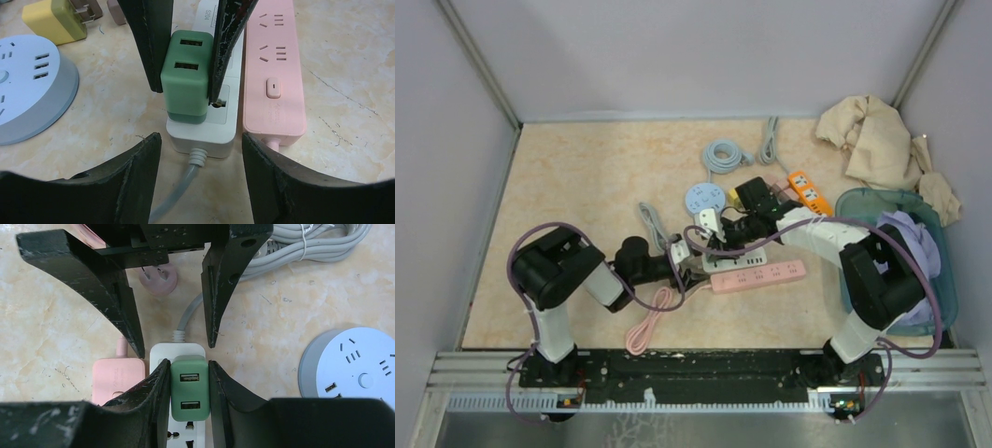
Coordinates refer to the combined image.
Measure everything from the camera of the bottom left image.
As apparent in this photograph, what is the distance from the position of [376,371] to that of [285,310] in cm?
10.8

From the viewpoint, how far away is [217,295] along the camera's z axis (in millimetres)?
137

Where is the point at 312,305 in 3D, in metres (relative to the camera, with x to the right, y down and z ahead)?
(0.132, -0.037, 0.231)

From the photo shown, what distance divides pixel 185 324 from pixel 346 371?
16.7 cm

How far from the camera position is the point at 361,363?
20.0 centimetres

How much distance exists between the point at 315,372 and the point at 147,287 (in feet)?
0.610

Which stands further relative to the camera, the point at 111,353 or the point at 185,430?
the point at 111,353

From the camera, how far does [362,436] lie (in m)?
0.032

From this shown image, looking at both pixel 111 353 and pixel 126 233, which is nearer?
pixel 126 233

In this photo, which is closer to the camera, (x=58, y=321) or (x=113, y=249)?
(x=113, y=249)

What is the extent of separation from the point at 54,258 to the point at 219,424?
3.69 inches

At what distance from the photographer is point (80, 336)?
201 mm

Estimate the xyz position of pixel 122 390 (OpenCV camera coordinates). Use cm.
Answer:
(-6.5, 4.6, 17.4)

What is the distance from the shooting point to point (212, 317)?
0.512 feet

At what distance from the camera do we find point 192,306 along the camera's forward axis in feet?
0.692

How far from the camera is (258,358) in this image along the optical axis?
0.719ft

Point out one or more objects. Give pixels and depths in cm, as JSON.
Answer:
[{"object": "white power strip", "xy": [179, 350], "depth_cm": 17.4}, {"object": "green two-port USB plug", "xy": [188, 396], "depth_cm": 12.7}]

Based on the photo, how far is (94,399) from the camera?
0.555 ft
